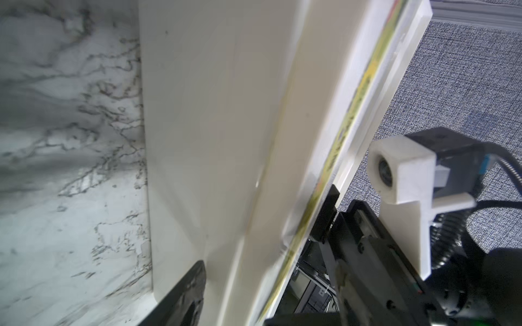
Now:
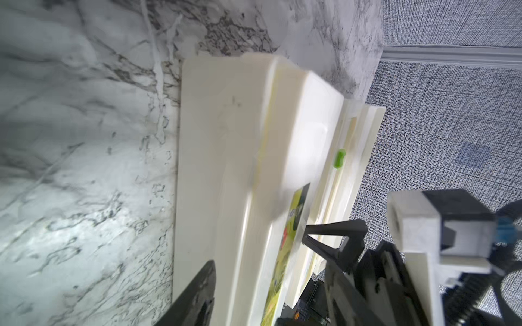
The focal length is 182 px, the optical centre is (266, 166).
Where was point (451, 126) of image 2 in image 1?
[462, 93]
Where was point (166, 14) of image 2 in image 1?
out of view
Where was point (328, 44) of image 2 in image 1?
out of view
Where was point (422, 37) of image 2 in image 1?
out of view
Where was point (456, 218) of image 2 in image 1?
moved
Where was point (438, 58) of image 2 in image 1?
[462, 16]
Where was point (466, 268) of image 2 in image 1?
moved
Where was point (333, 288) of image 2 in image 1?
on the gripper
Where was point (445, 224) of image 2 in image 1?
moved
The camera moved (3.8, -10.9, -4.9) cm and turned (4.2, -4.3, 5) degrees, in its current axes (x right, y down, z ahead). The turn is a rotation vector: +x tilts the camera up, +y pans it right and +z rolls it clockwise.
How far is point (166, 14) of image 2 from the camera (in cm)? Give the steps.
Match in image 1: out of view, so can't triangulate
Depth by eye ≈ 10.1 cm
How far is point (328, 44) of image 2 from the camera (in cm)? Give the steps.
Match in image 1: out of view, so can't triangulate
Depth by eye ≈ 27.5 cm
